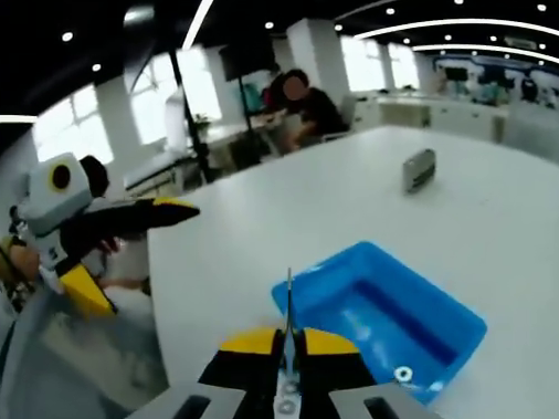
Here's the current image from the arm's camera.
- range the spot at pixel (394, 260) to the spot at pixel (324, 264) (meters): 0.07
- the spot at pixel (310, 62) distance from lens (meters): 3.27
- camera depth of the spot at pixel (394, 260) (meters): 0.21
- depth reading for the spot at pixel (477, 122) (meters): 1.56
